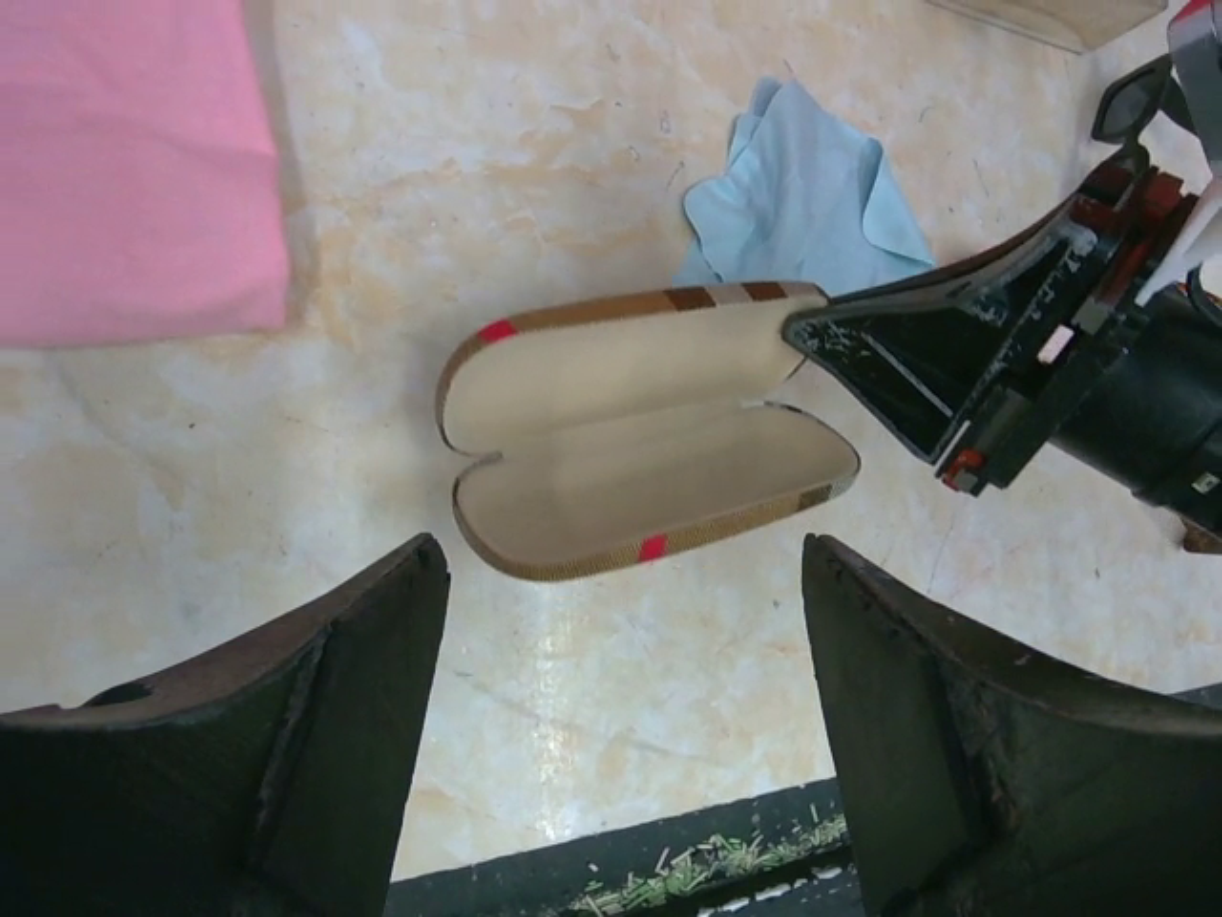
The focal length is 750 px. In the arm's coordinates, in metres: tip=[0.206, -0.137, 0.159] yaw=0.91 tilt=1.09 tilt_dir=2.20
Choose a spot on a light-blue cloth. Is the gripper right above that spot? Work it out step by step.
Light-blue cloth: at (808, 205)
Where the gripper would land: (491, 562)
Offset right in the picture ~ 0.167 m
Offset up in the picture ~ 0.174 m
Picture right, in the arm's axes = (cos(yaw), sin(yaw)) = (cos(0.91), sin(0.91)) = (0.614, 0.790)
Picture up, in the arm's axes = (-sin(yaw), cos(yaw)) = (-0.790, 0.614)
Move = offset right * picture right + offset up * picture up = 0.167 * (0.614, 0.790) + 0.174 * (-0.790, 0.614) = (-0.035, 0.239) m
Goal = tip + move = (0.206, -0.137) + (-0.035, 0.239) = (0.171, 0.102) m
Length of the move = sqrt((-0.035)**2 + 0.239**2) = 0.242 m
Lined up (within 0.02 m)? 0.242 >= 0.02, so no
